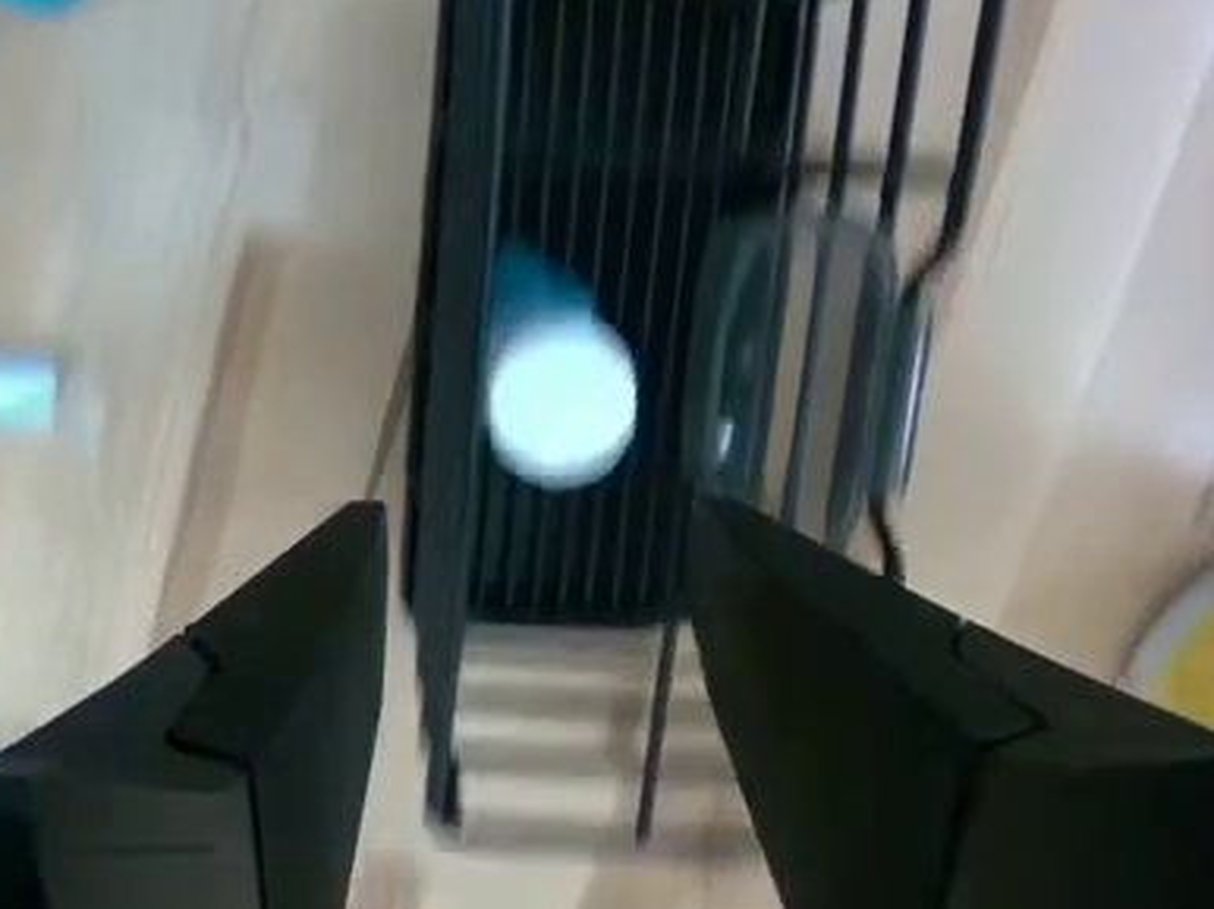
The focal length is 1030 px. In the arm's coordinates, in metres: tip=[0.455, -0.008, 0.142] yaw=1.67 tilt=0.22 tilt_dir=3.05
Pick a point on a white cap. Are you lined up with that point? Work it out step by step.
White cap: pixel (555, 401)
Spot straight below the gripper: (520, 459)
Offset right in the picture ≈ 0.005 m
Offset up in the picture ≈ 0.010 m
Picture right, in the arm's axes = (cos(yaw), sin(yaw)) = (cos(1.67), sin(1.67)) = (-0.099, 0.995)
Picture up, in the arm's axes = (-sin(yaw), cos(yaw)) = (-0.995, -0.099)
Move = offset right · picture right + offset up · picture up = 0.005 · (-0.099, 0.995) + 0.010 · (-0.995, -0.099) = (-0.010, 0.004) m
Target = tip + move = (0.455, -0.008) + (-0.010, 0.004) = (0.445, -0.004) m
Distance to move = √((-0.010)² + 0.004²) = 0.011 m
Lined up (within 0.02 m)? 0.011 < 0.02, so yes
